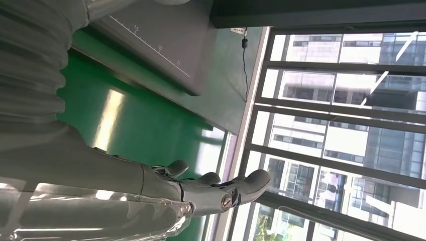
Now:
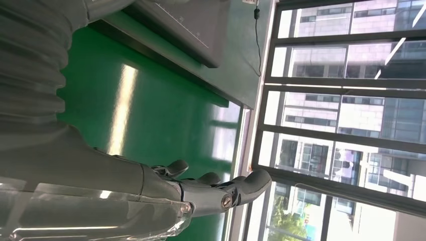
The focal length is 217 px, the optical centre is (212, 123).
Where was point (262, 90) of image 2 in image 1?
[252, 110]
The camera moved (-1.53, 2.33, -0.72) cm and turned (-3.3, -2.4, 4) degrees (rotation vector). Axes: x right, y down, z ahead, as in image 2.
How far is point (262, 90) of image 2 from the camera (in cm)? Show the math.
In image 1: (252, 110)
Lens distortion: small
Corrected for the turn = (252, 110) rotated by (3.3, 2.4, -4) degrees = (260, 94)
Disparity in y = 94 - 90 = 4 px, too small to triangulate
Depth ~ 197.0 cm
